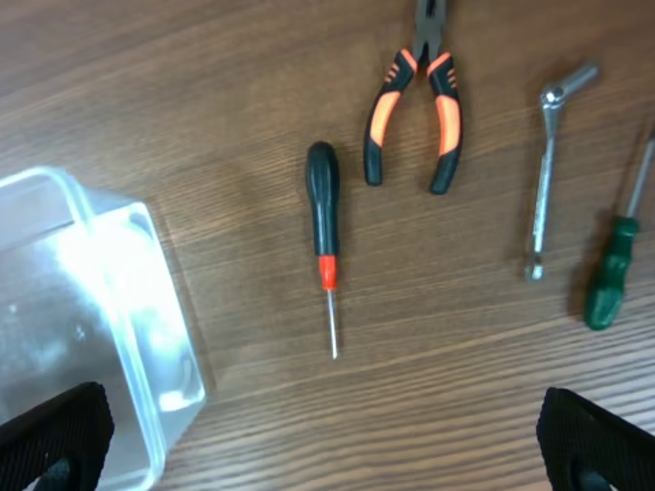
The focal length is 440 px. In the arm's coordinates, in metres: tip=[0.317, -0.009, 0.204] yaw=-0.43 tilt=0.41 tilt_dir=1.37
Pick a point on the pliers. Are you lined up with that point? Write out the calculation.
Pliers: at (438, 67)
Going straight down, the gripper lands at: (355, 285)
Error right in the image ≈ 0.054 m
Error up in the image ≈ 0.145 m
Image right, in the arm's axes = (cos(yaw), sin(yaw)) = (cos(-0.43), sin(-0.43)) = (0.909, -0.417)
Image up, in the arm's axes = (-sin(yaw), cos(yaw)) = (0.417, 0.909)
Move = error right × image right + error up × image up = 0.054 × (0.909, -0.417) + 0.145 × (0.417, 0.909) = (0.110, 0.109) m
New position = tip + move = (0.317, -0.009) + (0.110, 0.109) = (0.427, 0.100) m
Distance to move = √(0.110² + 0.109²) = 0.155 m
Lined up (within 0.02 m)? 0.155 ≥ 0.02, so no
